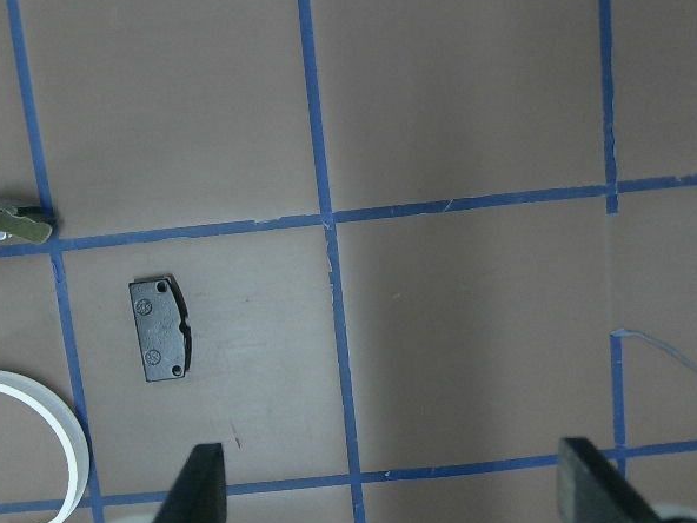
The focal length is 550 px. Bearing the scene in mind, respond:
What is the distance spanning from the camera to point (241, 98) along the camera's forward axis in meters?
0.456

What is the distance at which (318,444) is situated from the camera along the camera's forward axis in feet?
1.632

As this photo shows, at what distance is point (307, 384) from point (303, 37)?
0.298 metres

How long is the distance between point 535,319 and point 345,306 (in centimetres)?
16.7

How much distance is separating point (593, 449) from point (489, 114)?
367 mm

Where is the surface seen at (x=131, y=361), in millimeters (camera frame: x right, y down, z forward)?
(-194, 89, 487)

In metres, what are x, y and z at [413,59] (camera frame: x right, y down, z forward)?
(0.054, -0.167, 0.451)

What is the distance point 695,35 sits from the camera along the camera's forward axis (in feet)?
1.467

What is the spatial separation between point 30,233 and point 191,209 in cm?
13.3

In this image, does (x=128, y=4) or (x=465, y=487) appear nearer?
(x=128, y=4)

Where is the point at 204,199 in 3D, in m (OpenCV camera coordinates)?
(-0.124, -0.053, 0.468)

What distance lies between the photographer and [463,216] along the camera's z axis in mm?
468

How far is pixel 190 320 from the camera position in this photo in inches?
18.97

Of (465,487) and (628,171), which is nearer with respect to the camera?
(628,171)

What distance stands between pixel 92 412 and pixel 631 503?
48.7cm

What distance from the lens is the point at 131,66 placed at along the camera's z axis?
0.452 m

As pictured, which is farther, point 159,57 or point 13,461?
point 13,461

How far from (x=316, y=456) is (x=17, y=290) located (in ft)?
0.998

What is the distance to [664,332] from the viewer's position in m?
0.482

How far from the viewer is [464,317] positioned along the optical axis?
18.92 inches

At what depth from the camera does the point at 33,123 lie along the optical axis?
459mm
